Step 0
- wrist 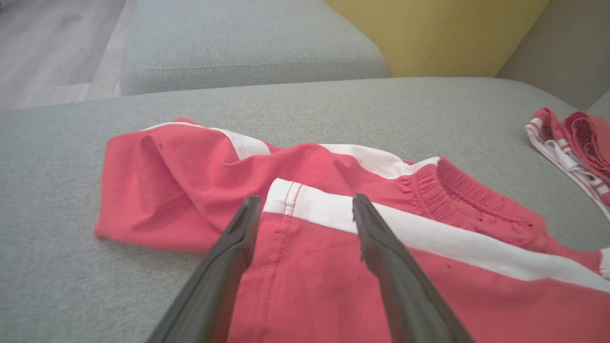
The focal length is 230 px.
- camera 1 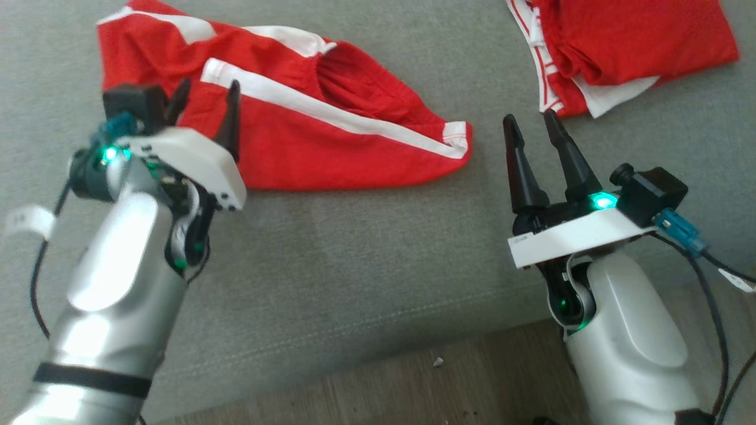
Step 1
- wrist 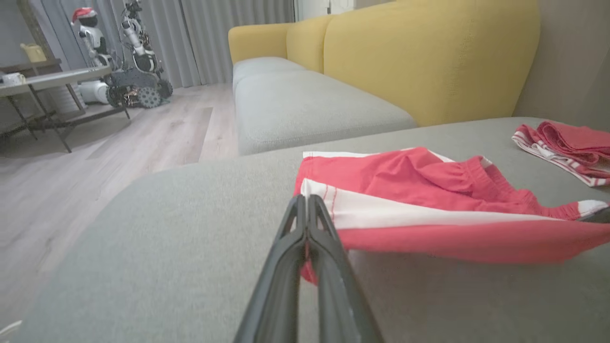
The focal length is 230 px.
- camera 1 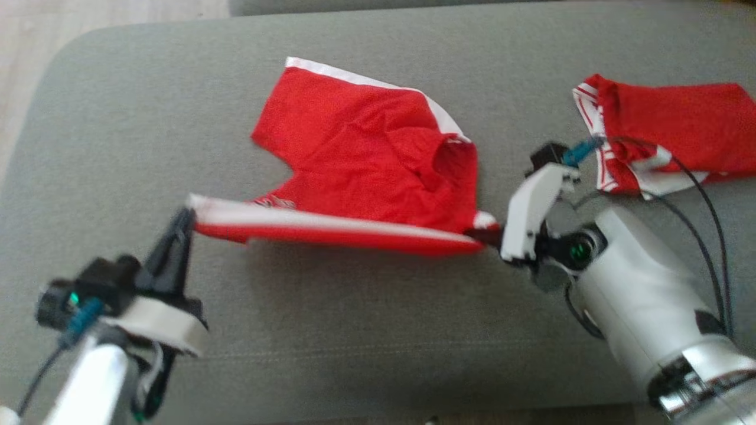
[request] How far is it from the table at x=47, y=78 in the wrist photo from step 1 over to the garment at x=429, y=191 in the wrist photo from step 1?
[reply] I'd say 2.20 m.
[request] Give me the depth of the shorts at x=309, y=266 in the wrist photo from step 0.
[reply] It's 0.12 m away.
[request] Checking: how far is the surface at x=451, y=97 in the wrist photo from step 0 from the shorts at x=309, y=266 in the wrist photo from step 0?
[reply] Roughly 0.35 m.
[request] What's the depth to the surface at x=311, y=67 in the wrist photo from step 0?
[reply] 0.45 m from the camera.
